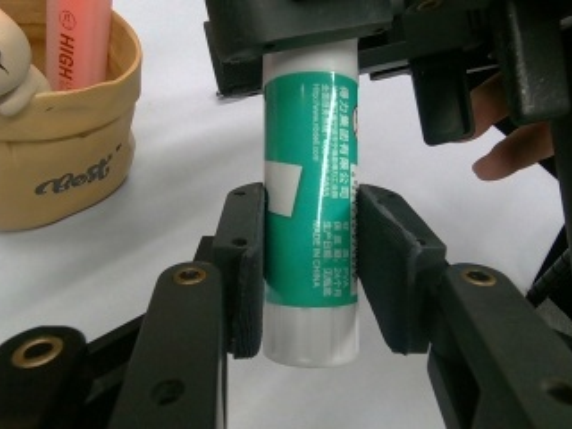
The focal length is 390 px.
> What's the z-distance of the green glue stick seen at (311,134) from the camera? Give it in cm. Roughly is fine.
9 cm
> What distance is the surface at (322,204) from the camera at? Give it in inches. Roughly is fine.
3 in
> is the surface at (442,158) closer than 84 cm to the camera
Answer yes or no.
Yes
